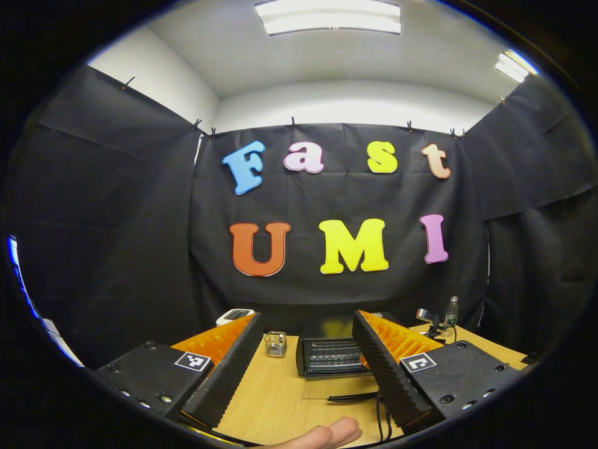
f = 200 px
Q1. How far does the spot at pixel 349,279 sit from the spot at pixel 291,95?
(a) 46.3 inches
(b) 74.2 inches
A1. (b) 74.2 inches

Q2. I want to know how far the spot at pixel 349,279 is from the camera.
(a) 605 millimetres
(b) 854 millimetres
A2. (b) 854 millimetres

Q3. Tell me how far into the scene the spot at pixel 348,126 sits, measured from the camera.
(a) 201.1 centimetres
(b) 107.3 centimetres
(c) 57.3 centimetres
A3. (b) 107.3 centimetres

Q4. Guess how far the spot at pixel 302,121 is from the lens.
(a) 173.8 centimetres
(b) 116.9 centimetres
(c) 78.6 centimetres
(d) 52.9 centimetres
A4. (b) 116.9 centimetres

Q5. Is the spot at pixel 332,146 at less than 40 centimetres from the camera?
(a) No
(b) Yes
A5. (a) No

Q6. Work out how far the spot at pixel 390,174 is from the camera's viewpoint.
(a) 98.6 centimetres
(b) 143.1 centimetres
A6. (a) 98.6 centimetres

